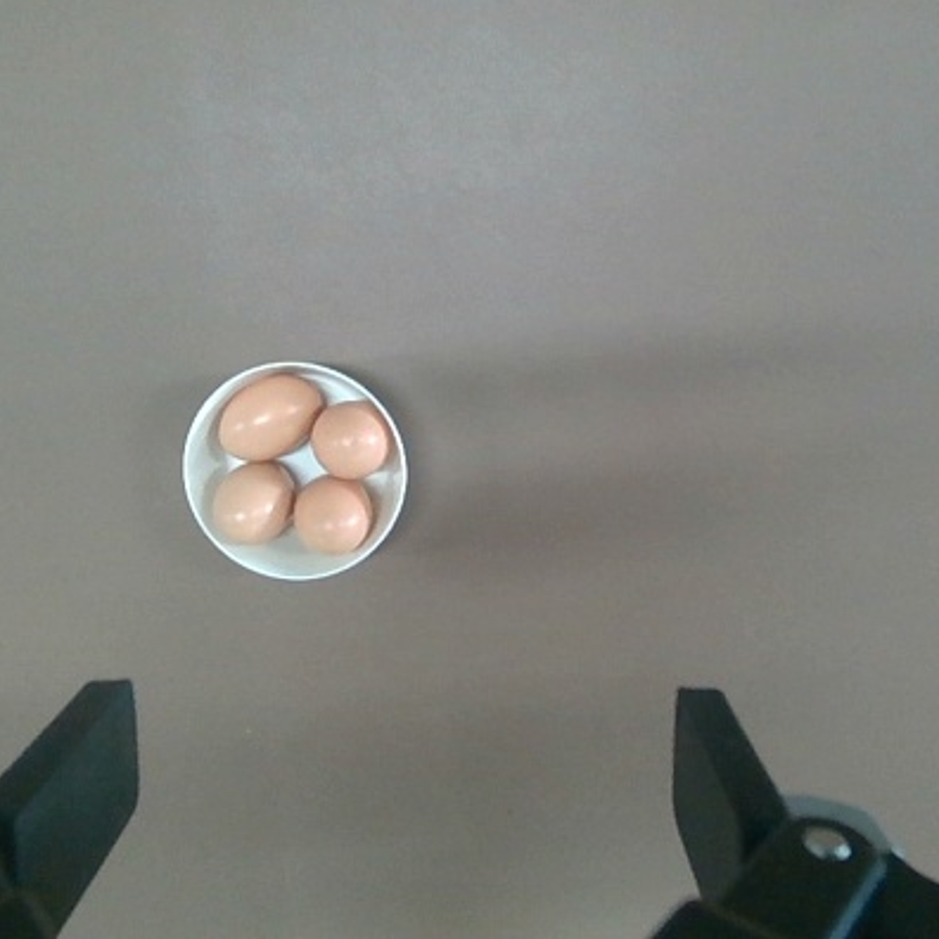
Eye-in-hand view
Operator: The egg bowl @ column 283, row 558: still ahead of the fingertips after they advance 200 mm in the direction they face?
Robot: yes
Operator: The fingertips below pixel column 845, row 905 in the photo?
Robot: No.
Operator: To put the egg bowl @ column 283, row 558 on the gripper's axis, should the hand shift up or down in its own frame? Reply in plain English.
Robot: In the gripper's frame, the vertical direction toward the egg bowl @ column 283, row 558 is down.
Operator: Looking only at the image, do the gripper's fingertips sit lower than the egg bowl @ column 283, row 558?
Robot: Yes.
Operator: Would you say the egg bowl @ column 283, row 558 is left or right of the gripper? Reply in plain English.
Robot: With the gripper as reference, the egg bowl @ column 283, row 558 sits to the left.
